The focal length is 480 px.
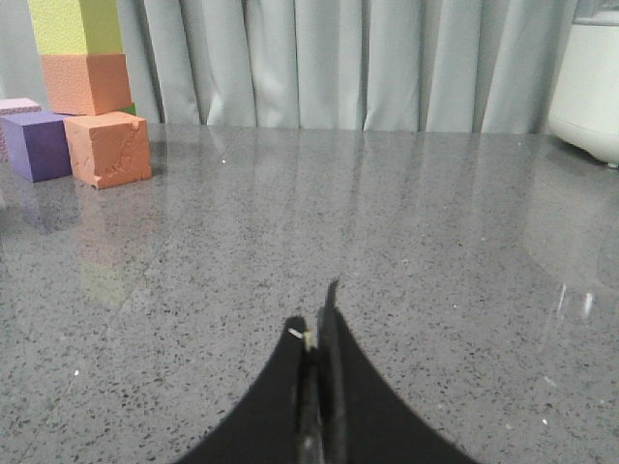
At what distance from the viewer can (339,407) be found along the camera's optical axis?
0.246ft

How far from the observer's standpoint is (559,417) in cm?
22.2

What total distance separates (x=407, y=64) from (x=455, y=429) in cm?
60.6

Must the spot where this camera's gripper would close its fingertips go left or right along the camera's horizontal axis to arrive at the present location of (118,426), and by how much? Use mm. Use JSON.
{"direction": "left", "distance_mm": 86}

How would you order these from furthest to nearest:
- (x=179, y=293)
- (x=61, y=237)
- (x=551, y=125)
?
(x=551, y=125) > (x=61, y=237) > (x=179, y=293)

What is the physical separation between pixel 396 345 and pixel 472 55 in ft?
1.89

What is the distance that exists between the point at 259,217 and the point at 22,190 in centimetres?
24.3

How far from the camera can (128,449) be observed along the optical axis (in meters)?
0.20

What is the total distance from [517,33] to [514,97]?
93 mm

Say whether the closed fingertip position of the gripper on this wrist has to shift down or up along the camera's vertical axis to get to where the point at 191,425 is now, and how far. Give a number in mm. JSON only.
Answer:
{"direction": "down", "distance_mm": 59}

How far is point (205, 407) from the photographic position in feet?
0.73

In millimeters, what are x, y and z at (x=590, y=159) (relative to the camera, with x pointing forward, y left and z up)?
(631, -373, 80)

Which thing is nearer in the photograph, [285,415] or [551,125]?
[285,415]

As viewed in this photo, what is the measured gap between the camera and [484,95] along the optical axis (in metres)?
0.75

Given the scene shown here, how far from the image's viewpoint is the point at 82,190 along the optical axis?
1.568ft

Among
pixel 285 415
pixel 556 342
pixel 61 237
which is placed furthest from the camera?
pixel 61 237

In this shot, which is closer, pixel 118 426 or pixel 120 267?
pixel 118 426

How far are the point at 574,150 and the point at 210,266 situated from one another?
0.57 metres

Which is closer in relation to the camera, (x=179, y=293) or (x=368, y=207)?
(x=179, y=293)

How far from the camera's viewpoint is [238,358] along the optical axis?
255 mm

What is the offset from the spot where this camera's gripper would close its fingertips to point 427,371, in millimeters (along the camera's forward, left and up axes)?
(132, -60, -46)

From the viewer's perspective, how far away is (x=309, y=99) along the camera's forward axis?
75.1 centimetres

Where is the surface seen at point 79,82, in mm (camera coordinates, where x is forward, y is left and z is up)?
(497, 235, 143)

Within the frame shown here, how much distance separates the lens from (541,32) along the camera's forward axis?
0.69 meters

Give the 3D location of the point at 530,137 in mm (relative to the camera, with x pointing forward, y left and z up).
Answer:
(740, -345, 128)

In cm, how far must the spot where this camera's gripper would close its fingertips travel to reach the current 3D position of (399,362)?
15.1

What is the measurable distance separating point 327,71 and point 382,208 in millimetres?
354
